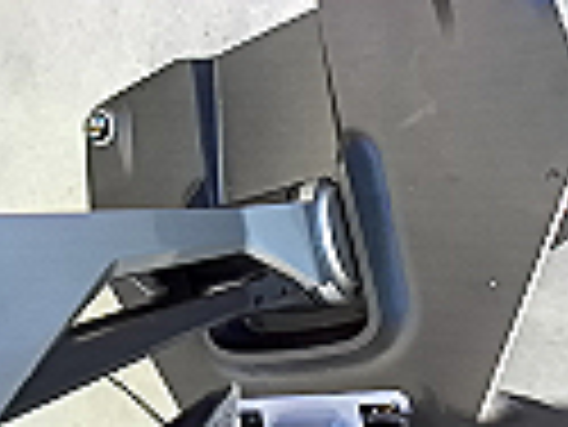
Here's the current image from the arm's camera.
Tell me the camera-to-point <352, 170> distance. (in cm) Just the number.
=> 40.3
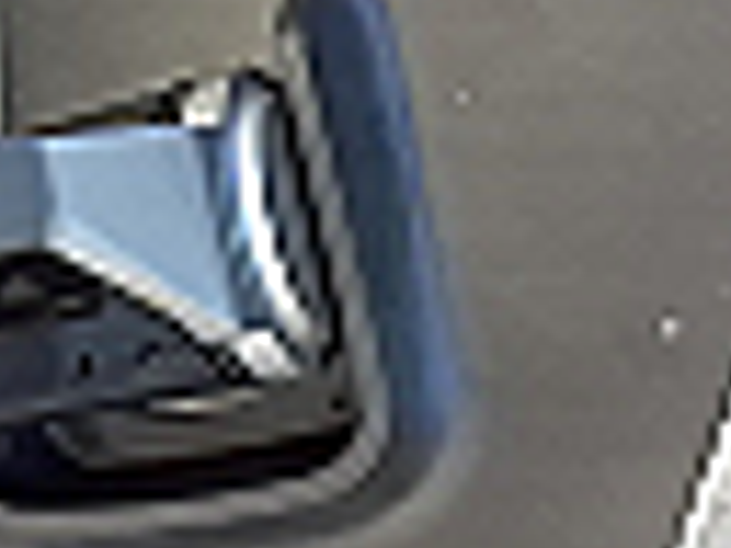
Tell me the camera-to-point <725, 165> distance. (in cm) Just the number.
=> 38.6
